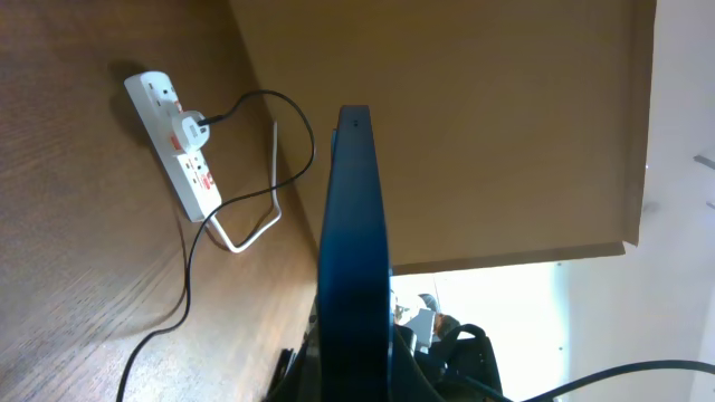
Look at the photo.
The point at [522, 96] is more remote from the camera than the point at [205, 207] by 9.4 in.
From where the picture was taken, the white adapter near [193, 130] is about 18.5 in away.
Between the point at [630, 114] and the white adapter near [193, 130], the distance is 32.6 in.
Looking at the point at [608, 341] and the point at [129, 112], what sits nearer the lens is the point at [129, 112].
The z-distance from the camera to the point at [111, 372] is 14.1 in.
